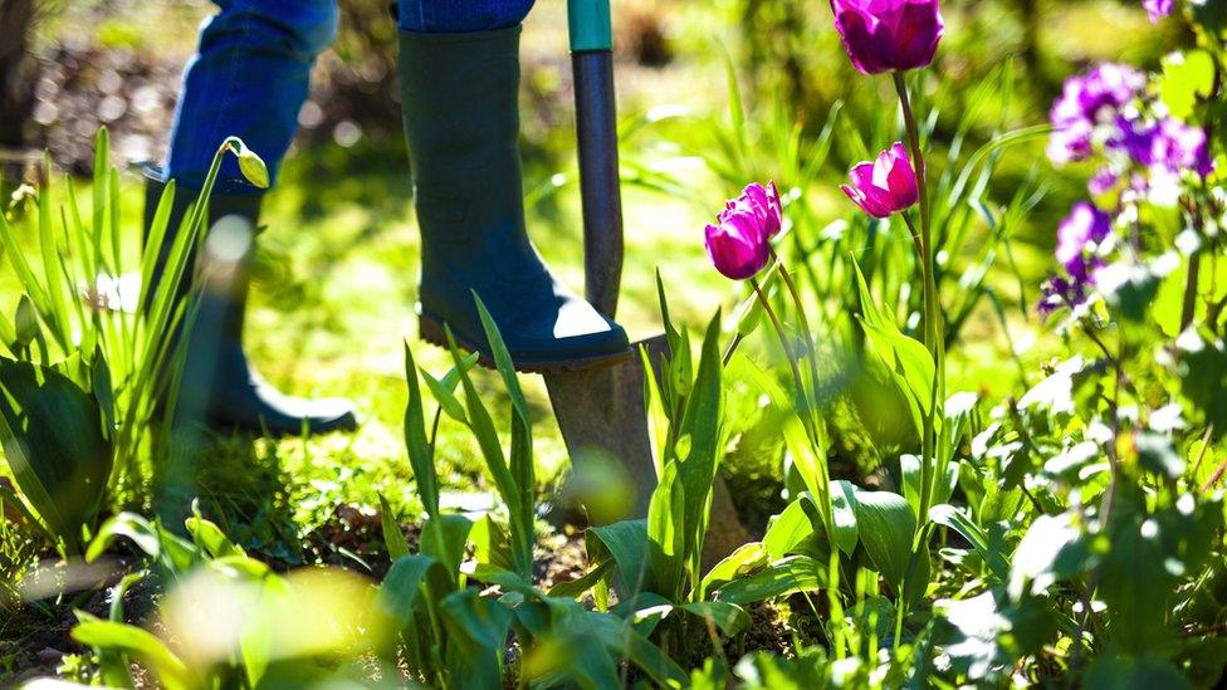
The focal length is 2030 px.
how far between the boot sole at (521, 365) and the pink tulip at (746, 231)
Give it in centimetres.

44.7 cm.

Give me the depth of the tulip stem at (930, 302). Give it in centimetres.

169.3 cm.

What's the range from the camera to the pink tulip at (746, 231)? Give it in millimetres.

1633 mm.

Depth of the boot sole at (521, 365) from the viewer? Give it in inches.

79.4 in.

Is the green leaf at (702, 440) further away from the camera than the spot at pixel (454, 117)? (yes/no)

No.

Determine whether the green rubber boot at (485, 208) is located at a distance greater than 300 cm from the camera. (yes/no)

No.

